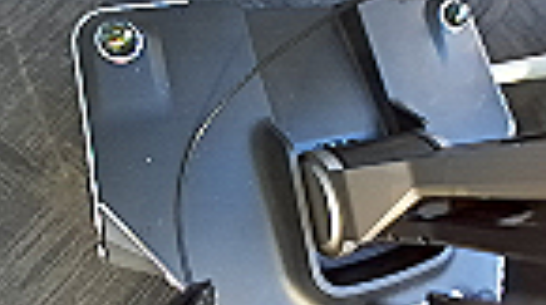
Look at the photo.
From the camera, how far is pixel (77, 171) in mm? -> 628
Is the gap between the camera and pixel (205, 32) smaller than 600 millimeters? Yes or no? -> Yes.
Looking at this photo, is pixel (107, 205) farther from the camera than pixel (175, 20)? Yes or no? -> No.
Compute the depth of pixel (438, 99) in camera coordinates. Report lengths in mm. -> 564
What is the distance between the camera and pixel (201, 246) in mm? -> 378
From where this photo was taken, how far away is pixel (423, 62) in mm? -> 575
